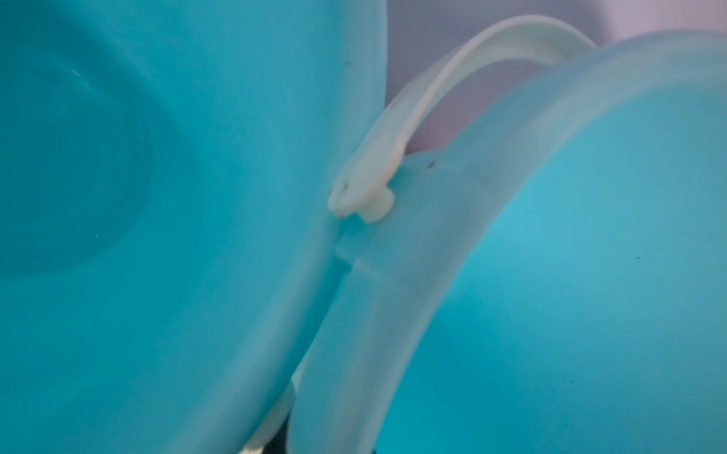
how much farther the point at <620, 283> is than the point at <389, 390>:
82 millimeters
depth of the point at <604, 303>:
157 millimeters
the point at <654, 286> depth value:
144 millimeters
the point at <404, 355> distance from lens:
69 millimeters
sensor-to-point at <623, 294> distance:
152 millimeters
camera range to the point at <604, 353>:
161 millimeters
